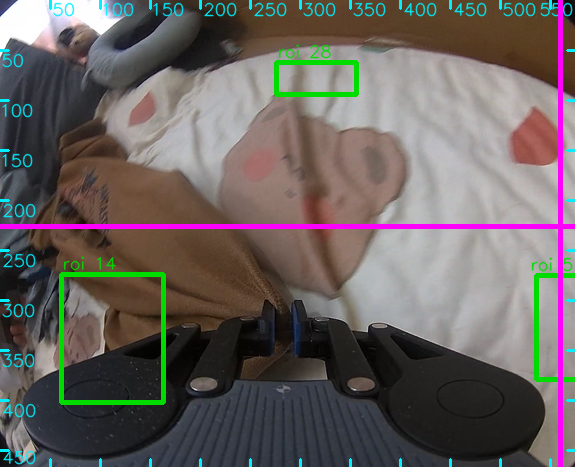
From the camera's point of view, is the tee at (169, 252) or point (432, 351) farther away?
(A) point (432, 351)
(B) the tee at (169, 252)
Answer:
B
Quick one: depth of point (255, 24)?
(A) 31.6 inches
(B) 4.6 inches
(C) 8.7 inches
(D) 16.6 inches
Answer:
D
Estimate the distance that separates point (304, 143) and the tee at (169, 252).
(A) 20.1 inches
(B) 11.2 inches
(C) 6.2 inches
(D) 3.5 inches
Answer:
C
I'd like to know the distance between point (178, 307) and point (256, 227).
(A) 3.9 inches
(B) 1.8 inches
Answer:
A
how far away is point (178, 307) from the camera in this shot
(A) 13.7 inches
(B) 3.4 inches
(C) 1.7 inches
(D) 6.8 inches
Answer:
D
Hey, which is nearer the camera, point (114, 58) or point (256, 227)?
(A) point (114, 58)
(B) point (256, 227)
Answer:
B
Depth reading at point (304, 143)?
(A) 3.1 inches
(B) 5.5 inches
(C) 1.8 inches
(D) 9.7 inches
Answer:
D
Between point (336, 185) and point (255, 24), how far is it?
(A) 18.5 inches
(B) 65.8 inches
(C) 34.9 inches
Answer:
A
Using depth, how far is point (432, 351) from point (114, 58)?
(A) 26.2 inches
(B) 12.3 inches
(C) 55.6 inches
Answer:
A
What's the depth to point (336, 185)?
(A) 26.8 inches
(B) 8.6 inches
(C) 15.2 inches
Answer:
B
